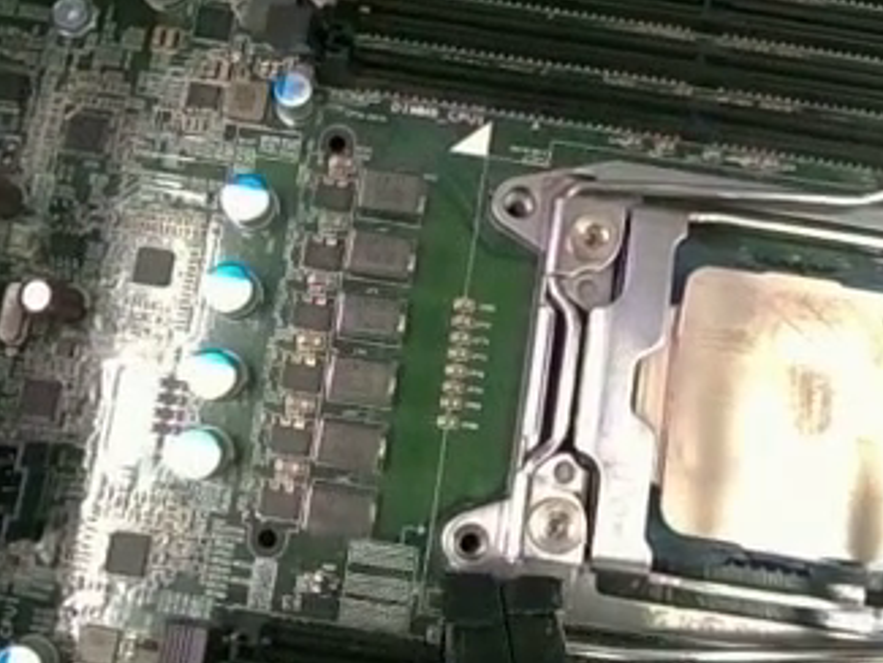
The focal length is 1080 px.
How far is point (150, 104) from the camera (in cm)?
18.6
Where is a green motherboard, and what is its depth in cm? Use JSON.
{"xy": [118, 126], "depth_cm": 18.5}
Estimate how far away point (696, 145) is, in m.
0.18
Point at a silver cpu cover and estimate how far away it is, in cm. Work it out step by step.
Position in the image: (781, 414)
Edge pixels: (759, 661), (787, 192)
Size in pixels = √((787 − 759)² + (661 − 192)²) = 470 px
Real size ≈ 7.5 cm
Distance from the camera = focal length × real size / size in pixels = 1080 × 7.5 / 470 = 17.2 cm
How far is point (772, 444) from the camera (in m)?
0.17
